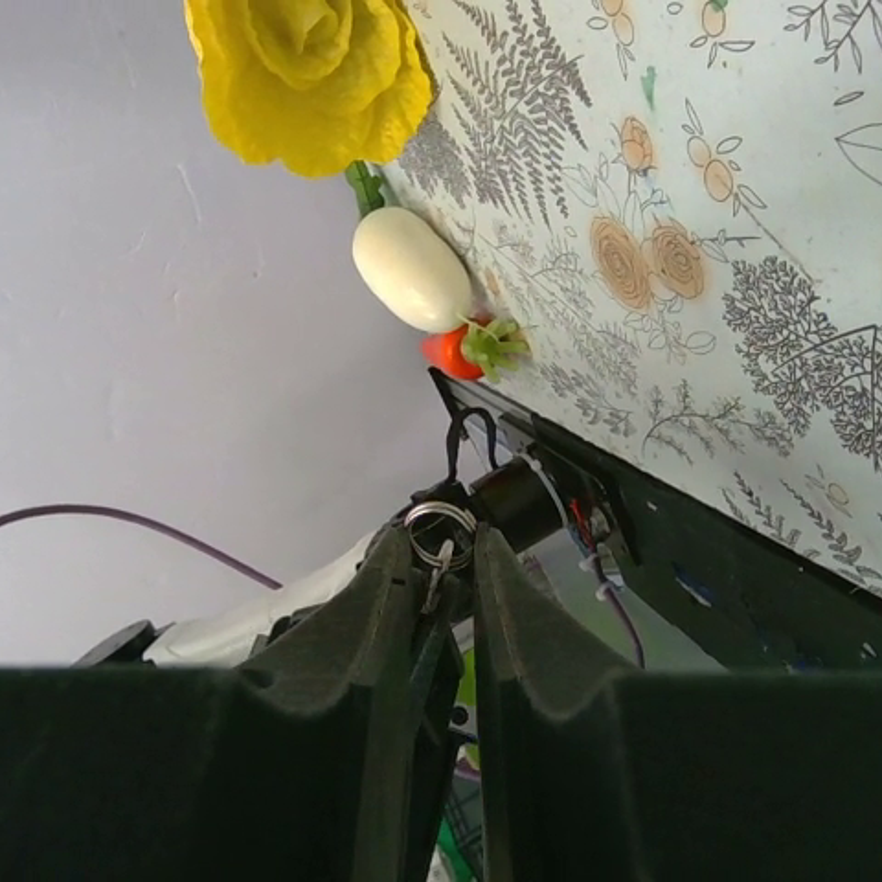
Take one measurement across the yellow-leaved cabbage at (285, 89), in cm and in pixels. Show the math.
Actual span ≈ 11.1 cm
Endpoints: (203, 89), (432, 89)
Span in the image = 432 - 203 = 229 px
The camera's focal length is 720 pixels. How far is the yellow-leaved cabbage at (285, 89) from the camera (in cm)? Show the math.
Depth = focal length * actual span / span in the image = 720 * 11.1 / 229 = 34.9 cm
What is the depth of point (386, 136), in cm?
39.5
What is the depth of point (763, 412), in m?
0.238
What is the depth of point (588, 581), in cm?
63.3
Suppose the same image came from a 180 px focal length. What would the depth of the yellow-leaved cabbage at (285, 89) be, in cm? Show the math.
Depth = focal length * actual span / span in the image = 180 * 11.1 / 229 = 8.7 cm
